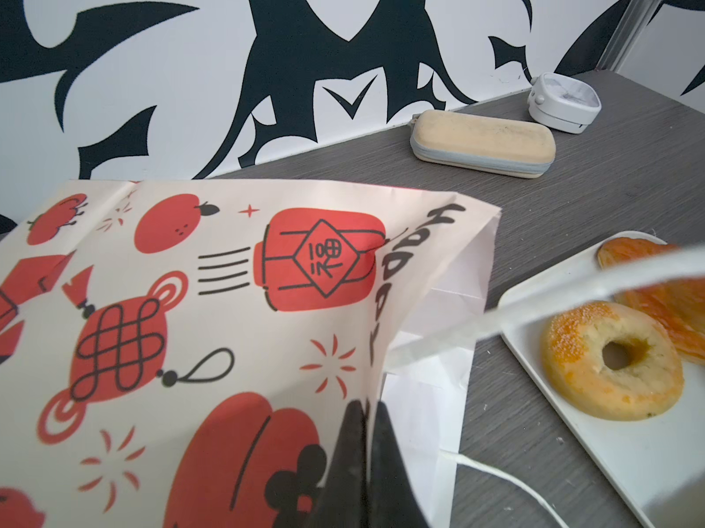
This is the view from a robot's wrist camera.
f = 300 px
Is the point at (370,467) or is the point at (643,226) the farther one from the camera? Answer: From the camera's viewpoint, the farther of the point at (370,467) and the point at (643,226) is the point at (643,226).
Depth comparison between the point at (699,440) and the point at (266,60): which is farther? Answer: Of the point at (699,440) and the point at (266,60), the one sitting further away is the point at (266,60).
What distance separates the point at (227,35) from the point at (370,467)? (Unit: m) Answer: Going straight from the point at (227,35) to the point at (370,467) covers 0.405 meters.
Let me know whether the point at (356,135) is farther from the camera than 0.7 meters. Answer: No
How far back from the lens is the point at (227,35)? (Unit: m) Answer: The estimated depth of the point at (227,35) from the camera is 0.323 meters.
